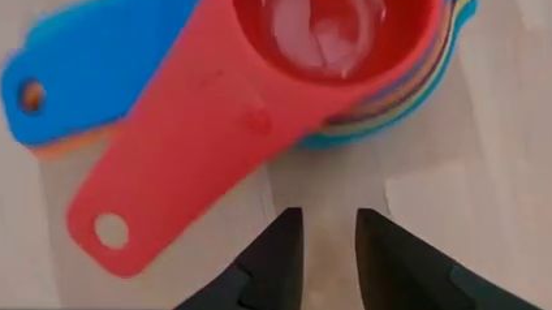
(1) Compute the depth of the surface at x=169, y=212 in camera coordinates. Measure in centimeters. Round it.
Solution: About 10 centimeters.
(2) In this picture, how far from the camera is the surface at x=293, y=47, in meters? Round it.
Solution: About 0.12 meters.
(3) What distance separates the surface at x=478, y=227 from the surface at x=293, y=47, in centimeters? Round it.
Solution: About 12 centimeters.
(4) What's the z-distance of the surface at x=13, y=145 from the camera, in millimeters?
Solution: About 174 millimeters.
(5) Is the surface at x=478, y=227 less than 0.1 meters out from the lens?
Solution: No.
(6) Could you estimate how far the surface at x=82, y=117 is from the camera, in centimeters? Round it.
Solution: About 11 centimeters.
